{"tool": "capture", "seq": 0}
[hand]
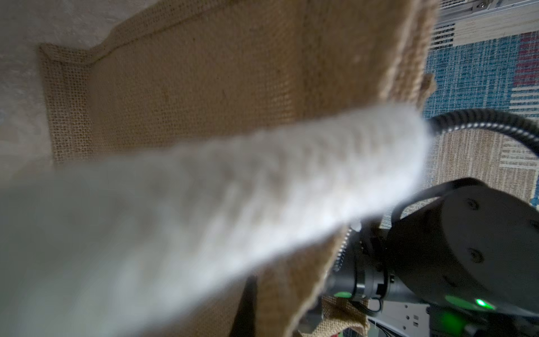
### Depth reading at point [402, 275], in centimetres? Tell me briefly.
It's about 14.9 cm away.

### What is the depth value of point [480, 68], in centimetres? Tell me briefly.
I'd estimate 54.9 cm.

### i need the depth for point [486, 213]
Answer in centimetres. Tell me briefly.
About 11.2 cm from the camera.

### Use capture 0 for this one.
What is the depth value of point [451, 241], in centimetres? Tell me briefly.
Its depth is about 11.1 cm.

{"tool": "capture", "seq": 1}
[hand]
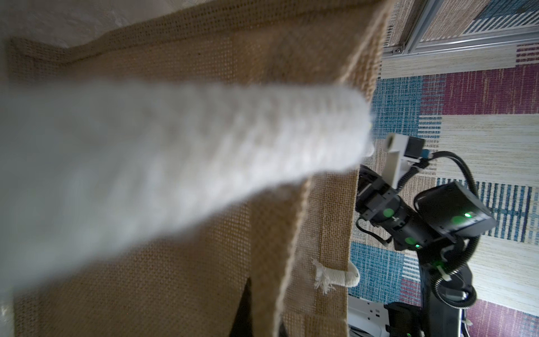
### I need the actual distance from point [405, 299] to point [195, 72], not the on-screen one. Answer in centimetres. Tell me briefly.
About 97.8 cm.

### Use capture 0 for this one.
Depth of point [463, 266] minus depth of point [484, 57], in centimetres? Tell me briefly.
Around -43.9 cm, I think.

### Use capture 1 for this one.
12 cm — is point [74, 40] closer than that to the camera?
no

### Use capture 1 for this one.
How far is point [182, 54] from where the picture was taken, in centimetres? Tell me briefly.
10.1 cm or so.

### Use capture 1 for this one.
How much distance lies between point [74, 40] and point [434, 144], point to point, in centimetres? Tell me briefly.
Looks like 90.4 cm.

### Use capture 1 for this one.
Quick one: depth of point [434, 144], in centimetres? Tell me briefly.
About 65.5 cm.

